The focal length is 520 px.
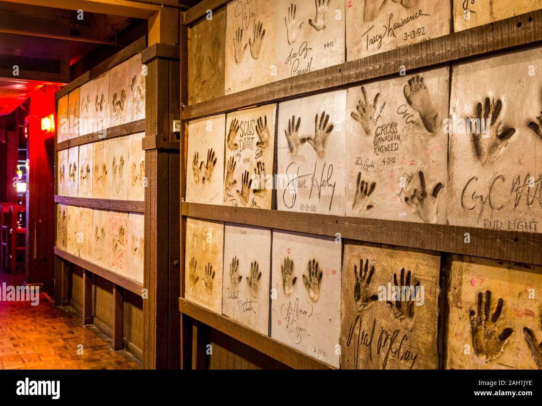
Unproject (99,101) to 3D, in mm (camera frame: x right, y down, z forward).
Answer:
(-1780, -1048, 5354)

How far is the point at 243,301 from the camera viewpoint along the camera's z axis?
297 centimetres

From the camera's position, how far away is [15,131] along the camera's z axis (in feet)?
40.3

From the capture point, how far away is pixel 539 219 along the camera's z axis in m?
1.48

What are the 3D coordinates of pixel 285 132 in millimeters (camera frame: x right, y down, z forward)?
(72, -359, 2622)

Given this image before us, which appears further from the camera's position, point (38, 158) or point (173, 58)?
point (38, 158)

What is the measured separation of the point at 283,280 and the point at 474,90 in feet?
4.53

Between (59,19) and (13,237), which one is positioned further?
(13,237)

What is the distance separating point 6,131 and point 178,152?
10372 millimetres

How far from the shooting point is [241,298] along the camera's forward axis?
9.82 feet

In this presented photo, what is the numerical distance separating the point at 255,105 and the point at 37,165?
595 centimetres

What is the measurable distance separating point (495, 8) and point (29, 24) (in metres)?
5.02

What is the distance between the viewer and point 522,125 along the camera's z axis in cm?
153

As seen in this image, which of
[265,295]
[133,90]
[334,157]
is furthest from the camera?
[133,90]

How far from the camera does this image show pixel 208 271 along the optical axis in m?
3.34

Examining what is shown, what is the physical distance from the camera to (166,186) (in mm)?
3825

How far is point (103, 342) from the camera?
17.3 ft

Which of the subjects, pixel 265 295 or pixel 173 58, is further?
pixel 173 58

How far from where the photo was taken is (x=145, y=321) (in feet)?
12.9

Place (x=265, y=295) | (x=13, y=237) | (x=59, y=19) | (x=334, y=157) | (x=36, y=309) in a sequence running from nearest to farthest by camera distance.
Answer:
(x=334, y=157) → (x=265, y=295) → (x=59, y=19) → (x=36, y=309) → (x=13, y=237)

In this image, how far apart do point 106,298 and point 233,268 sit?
3063 millimetres

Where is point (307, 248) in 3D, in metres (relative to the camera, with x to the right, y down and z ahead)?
(0.17, 0.22, 2.47)

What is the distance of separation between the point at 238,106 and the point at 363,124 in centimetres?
105
